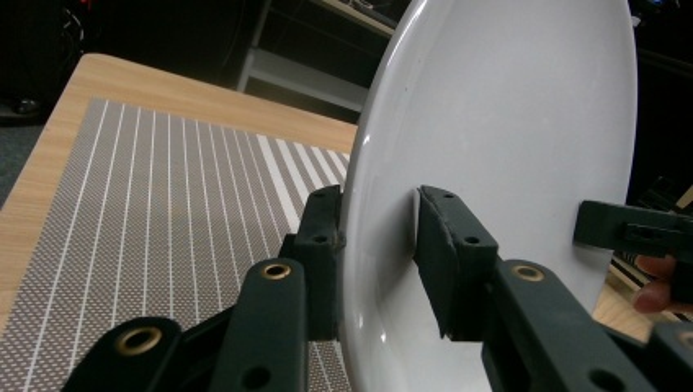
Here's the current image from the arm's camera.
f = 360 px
As the crow flies, the point at (44, 280) to the plate at (491, 123) is 0.217 metres.
Straight-line distance, the point at (450, 289) to the point at (196, 105): 0.389 metres.
Depth comparison of the plate at (491, 123) and the point at (608, 61): the farther is the point at (608, 61).
Seen from the camera, the point at (450, 289) lies at a depth of 0.075 metres.
